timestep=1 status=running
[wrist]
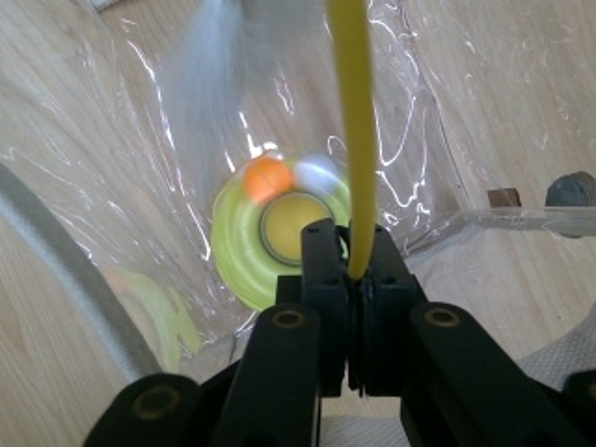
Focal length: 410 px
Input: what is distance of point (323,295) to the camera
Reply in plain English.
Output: Estimated at 8.0 cm.
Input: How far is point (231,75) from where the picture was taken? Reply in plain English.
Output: Roughly 27.1 cm from the viewpoint.
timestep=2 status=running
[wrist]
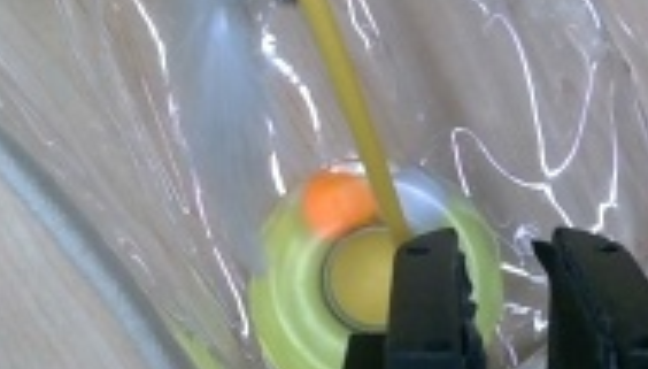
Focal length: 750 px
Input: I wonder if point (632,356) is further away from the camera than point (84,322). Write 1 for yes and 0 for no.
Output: 0
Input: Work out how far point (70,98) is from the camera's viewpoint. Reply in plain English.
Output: Looks like 30.8 cm.
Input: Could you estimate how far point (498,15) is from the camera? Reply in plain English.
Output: Somewhere near 31.1 cm.
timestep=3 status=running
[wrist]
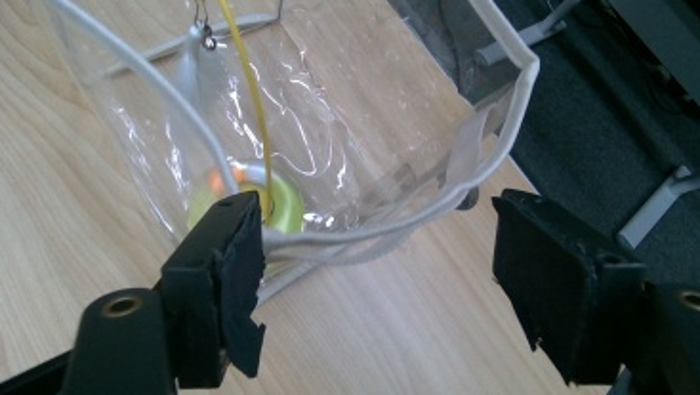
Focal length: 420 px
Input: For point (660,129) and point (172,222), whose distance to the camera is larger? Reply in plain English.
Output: It would be point (660,129).
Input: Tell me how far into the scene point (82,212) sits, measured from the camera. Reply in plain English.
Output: Point (82,212) sits about 31.8 cm away.
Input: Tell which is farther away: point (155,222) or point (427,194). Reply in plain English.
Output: Point (427,194) is the farther one.
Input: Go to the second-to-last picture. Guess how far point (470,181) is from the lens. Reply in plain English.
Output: About 30.4 cm.
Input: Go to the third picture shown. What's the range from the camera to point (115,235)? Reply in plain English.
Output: Point (115,235) sits about 32.0 cm away.
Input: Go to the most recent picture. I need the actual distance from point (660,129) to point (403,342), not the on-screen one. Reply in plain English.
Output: approx 179.5 cm
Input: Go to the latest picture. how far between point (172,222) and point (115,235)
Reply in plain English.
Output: 4.3 cm or so.
